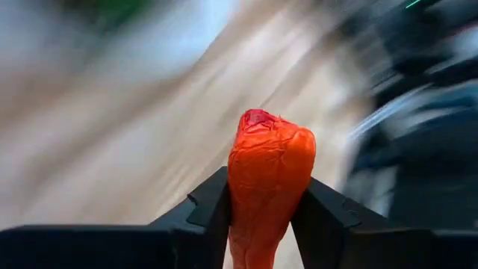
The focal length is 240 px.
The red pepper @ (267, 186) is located 30 mm from the end effector's fingertips.
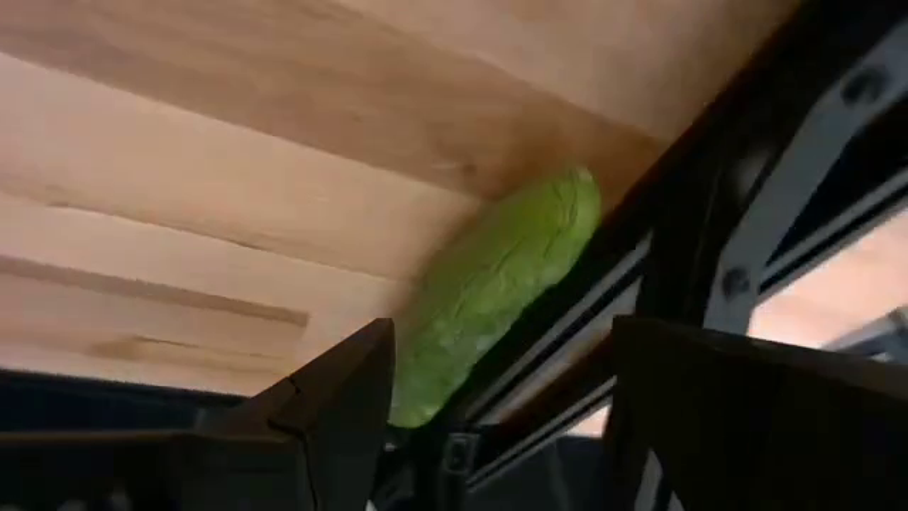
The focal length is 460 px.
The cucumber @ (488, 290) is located 44 mm from the end effector's fingertips.
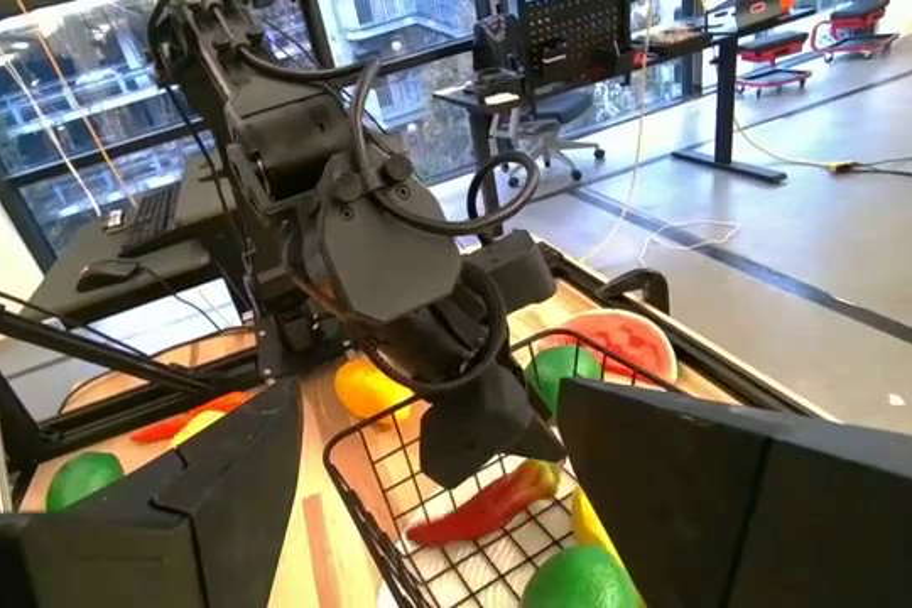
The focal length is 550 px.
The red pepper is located 361 mm from the end effector's fingertips.
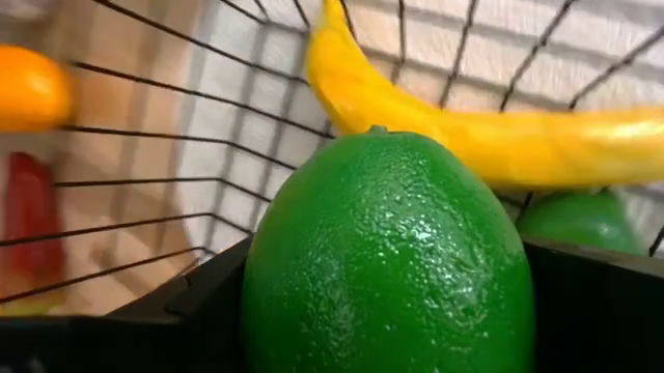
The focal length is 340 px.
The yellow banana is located 65 mm from the end effector's fingertips.
